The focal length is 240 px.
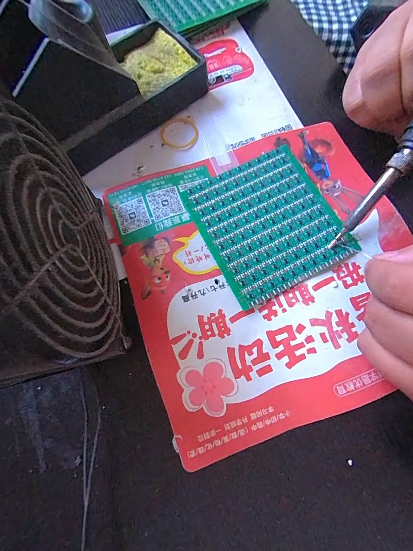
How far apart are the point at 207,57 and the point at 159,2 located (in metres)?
0.072

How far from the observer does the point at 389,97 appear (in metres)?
0.145

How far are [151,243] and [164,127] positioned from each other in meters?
0.109

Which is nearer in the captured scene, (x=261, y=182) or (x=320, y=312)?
(x=320, y=312)

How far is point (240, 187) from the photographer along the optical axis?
0.603 ft

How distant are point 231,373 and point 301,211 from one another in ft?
0.410

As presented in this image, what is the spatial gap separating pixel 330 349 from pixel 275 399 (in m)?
0.046

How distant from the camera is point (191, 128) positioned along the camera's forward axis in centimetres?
20.7

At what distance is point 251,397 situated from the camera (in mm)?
150

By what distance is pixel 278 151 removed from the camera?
19.0 cm

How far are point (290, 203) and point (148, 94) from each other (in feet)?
0.476

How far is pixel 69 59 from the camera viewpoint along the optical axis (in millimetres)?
142

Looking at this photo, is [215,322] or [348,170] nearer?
[215,322]

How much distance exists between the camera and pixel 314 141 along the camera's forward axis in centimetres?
19.8

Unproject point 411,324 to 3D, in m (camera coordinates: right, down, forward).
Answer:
(0.089, 0.021, 0.105)

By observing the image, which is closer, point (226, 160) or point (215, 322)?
point (215, 322)

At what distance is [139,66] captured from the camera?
19.9 cm

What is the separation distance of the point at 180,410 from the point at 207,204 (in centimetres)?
14.2

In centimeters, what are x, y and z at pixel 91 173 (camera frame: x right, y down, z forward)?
(-9.5, -8.4, 19.7)

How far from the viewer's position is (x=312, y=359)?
150 millimetres

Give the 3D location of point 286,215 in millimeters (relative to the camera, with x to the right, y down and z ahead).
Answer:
(59, -44, 177)
